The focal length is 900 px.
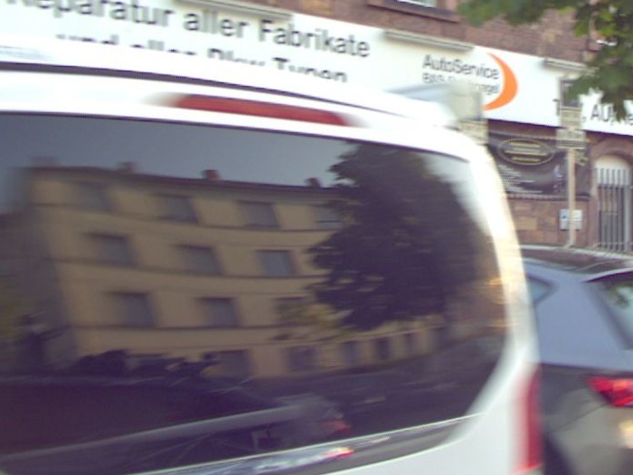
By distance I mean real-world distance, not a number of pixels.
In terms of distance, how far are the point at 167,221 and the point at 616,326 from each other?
2621 mm

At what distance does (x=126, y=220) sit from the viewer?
5.90ft

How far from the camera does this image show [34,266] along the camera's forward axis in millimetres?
1626

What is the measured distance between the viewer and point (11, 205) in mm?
1652

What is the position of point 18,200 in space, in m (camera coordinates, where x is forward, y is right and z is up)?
(1.67, -0.53, 0.06)

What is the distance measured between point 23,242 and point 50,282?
0.32 ft

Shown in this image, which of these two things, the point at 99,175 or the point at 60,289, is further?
the point at 99,175

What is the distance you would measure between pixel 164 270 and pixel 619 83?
566cm

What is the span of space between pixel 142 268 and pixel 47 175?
9.5 inches

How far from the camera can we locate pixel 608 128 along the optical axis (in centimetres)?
1462

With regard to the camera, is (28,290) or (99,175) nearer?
(28,290)

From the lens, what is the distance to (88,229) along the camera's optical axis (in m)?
1.69

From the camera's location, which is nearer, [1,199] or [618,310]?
[1,199]

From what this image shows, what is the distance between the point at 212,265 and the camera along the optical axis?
1805 millimetres

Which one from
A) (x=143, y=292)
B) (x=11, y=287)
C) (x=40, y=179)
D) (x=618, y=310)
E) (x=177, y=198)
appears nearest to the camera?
(x=11, y=287)

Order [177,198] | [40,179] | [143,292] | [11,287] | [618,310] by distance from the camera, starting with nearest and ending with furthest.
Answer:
[11,287]
[40,179]
[177,198]
[143,292]
[618,310]

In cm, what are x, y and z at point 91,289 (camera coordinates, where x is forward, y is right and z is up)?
(165, -40, -9)

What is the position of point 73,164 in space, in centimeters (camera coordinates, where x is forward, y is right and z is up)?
(182, -47, 14)

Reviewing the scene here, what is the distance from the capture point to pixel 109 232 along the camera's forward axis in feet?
5.58

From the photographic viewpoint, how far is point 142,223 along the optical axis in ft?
5.83

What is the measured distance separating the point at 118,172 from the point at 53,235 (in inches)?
6.8

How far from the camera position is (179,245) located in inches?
70.8

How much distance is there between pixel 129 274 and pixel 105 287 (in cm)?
5
